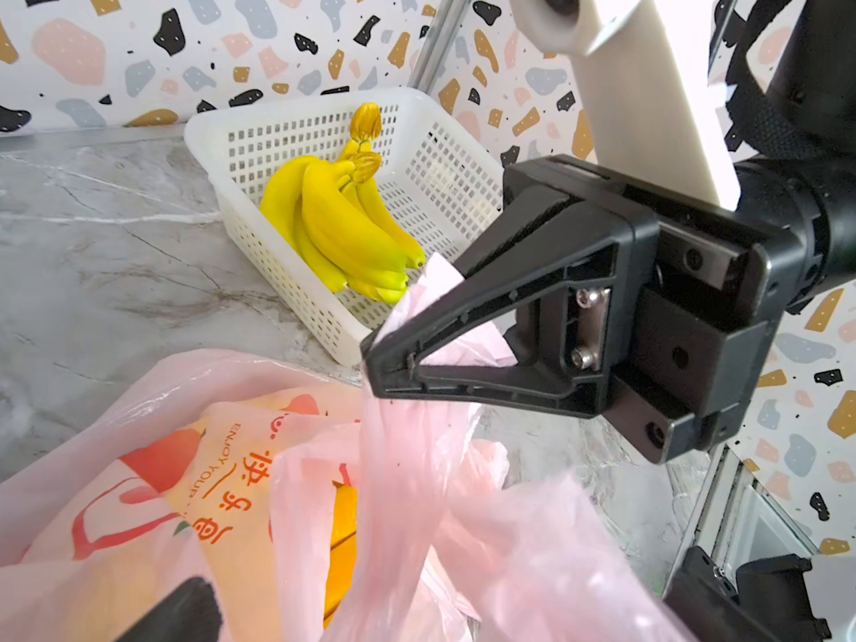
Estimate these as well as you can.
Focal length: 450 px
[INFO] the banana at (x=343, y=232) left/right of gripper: left
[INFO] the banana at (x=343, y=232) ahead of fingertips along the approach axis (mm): 346
